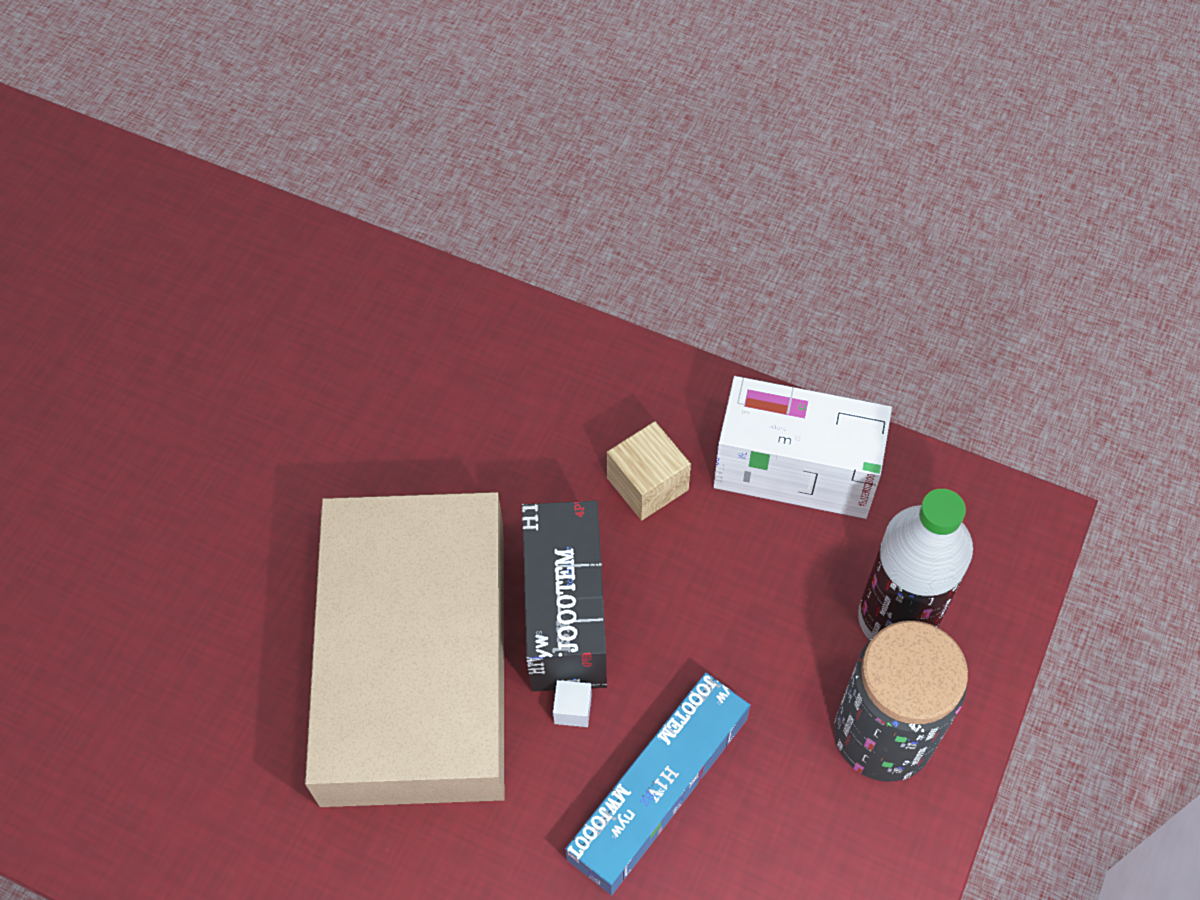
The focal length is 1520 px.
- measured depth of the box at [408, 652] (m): 1.2
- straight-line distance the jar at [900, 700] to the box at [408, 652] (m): 0.4
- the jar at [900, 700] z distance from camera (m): 1.0
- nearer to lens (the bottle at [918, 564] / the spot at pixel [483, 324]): bottle at [918, 564]
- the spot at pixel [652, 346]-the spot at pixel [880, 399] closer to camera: spot at pixel [652, 346]
